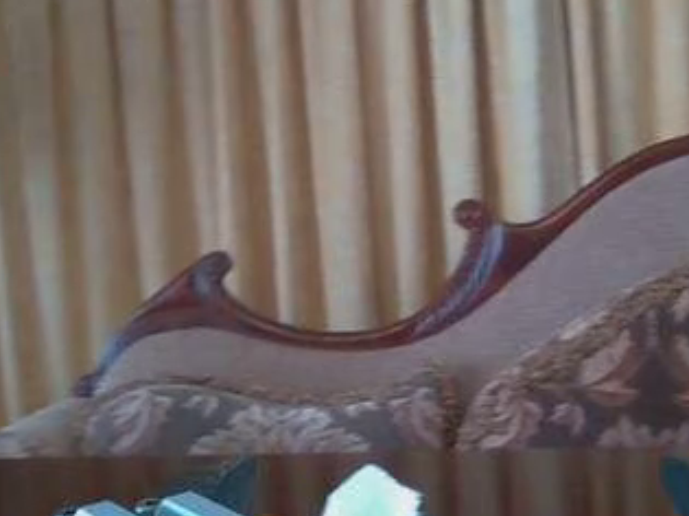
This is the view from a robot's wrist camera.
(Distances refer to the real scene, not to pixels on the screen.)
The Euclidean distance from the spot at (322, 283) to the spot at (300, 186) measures 10.7 inches.
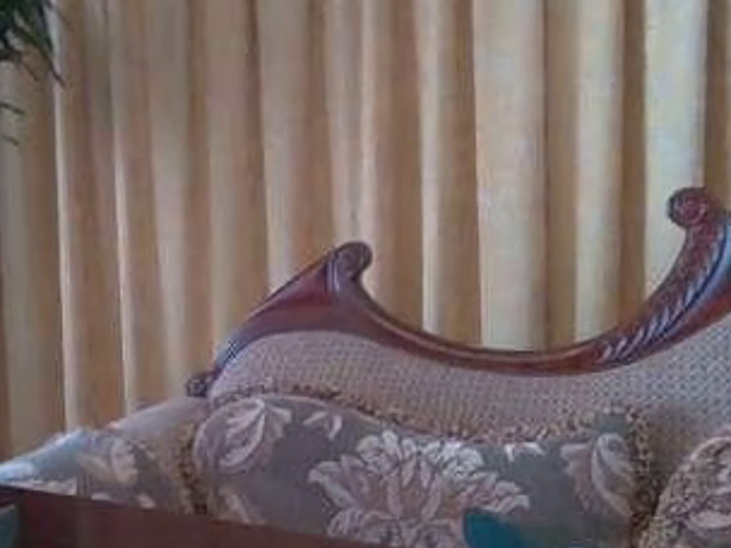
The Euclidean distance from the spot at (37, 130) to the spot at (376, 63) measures 39.4 inches.
